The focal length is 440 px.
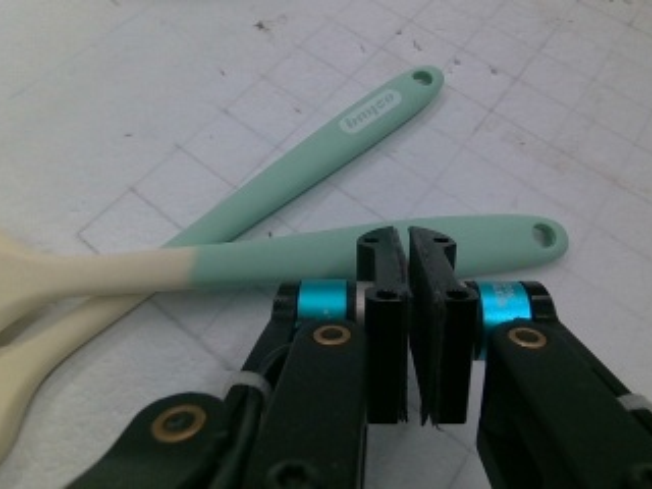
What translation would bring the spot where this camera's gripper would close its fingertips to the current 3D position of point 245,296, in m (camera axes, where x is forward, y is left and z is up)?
(0.009, 0.040, -0.008)

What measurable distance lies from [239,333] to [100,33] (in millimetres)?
124

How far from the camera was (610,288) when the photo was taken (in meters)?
0.122

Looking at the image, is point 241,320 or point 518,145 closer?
point 241,320

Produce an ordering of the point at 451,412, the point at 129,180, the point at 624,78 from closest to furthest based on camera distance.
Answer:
the point at 451,412 → the point at 129,180 → the point at 624,78

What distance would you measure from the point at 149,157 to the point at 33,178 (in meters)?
0.034

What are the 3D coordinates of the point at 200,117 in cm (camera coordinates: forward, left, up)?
(14.7, 4.1, 4.2)

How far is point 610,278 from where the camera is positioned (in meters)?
0.123

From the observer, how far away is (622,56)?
0.163 metres

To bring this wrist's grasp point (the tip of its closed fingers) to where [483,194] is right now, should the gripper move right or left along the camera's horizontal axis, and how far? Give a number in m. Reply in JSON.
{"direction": "right", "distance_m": 0.031}

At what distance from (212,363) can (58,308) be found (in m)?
0.044

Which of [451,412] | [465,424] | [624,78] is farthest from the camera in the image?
[624,78]

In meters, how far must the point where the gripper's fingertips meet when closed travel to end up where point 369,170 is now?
0.041

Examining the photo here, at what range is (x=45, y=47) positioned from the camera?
16.0 centimetres

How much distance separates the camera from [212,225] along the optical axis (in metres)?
0.124

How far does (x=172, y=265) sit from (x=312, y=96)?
76 mm

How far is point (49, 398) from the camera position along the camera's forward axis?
0.110 meters

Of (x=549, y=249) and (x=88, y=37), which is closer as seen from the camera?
(x=549, y=249)

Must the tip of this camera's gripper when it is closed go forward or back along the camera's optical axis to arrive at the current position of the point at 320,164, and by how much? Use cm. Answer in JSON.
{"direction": "forward", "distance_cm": 2.1}

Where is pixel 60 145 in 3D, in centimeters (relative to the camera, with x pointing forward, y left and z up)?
(14.2, 8.2, 3.1)

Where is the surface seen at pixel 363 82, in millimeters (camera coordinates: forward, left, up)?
(155, -14, 57)

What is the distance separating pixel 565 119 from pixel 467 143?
3.9 cm

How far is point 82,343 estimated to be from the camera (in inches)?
4.45

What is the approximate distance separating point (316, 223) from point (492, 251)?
0.050 meters

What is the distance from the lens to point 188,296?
12.1 cm

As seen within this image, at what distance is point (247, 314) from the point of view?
119 mm
